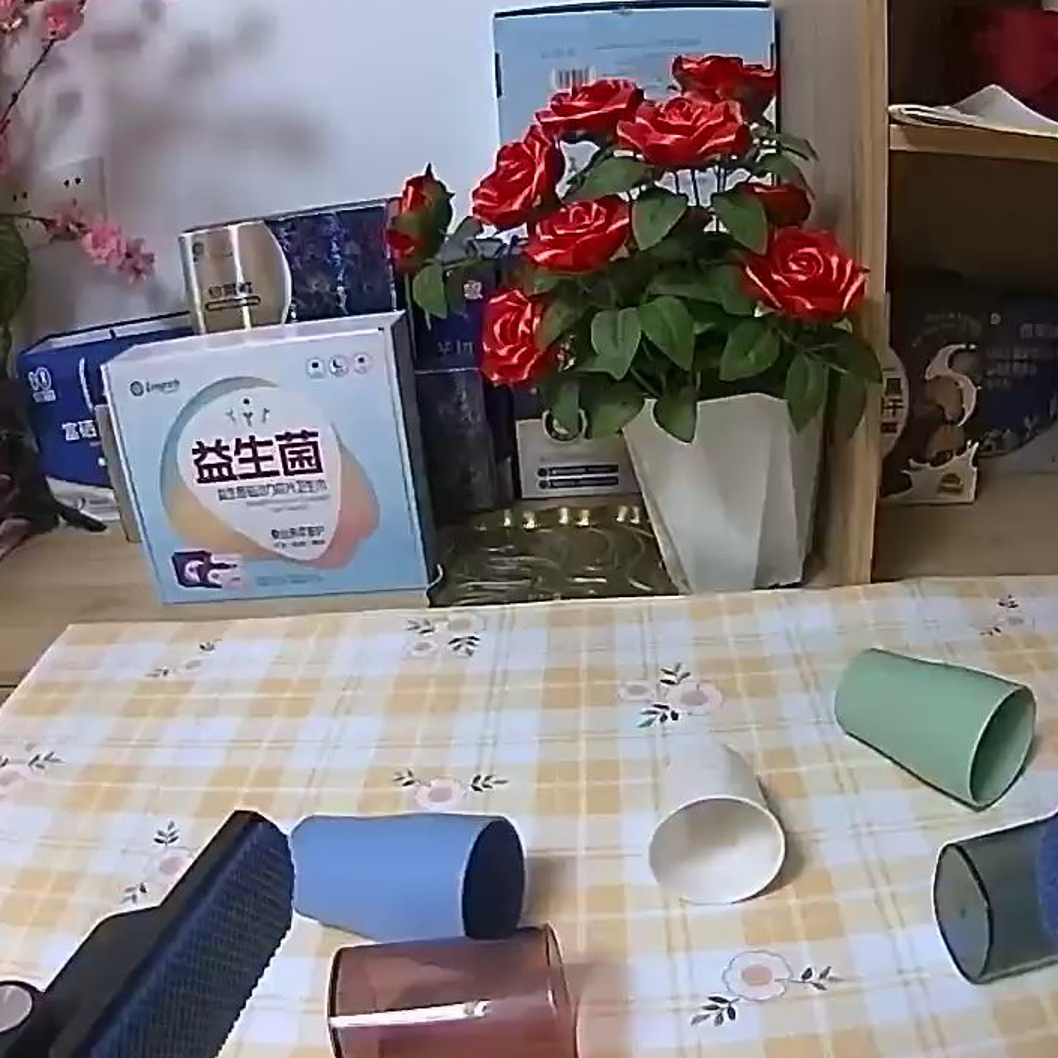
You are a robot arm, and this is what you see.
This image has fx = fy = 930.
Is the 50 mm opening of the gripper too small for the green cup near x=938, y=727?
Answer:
yep
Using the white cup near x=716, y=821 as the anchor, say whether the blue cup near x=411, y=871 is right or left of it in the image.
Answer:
left
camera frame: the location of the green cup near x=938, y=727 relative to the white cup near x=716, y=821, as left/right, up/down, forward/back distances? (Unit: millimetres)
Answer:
123 mm to the right; 34 mm up; 49 mm forward
